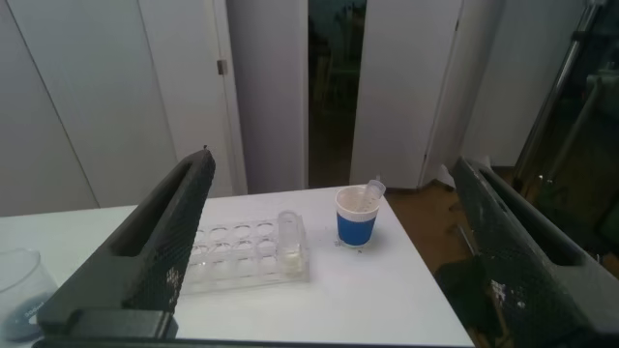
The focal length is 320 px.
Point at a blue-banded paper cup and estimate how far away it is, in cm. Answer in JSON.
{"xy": [355, 222], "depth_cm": 51.9}
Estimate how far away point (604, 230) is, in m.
1.450
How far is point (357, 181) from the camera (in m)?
1.824
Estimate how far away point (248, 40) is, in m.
1.149
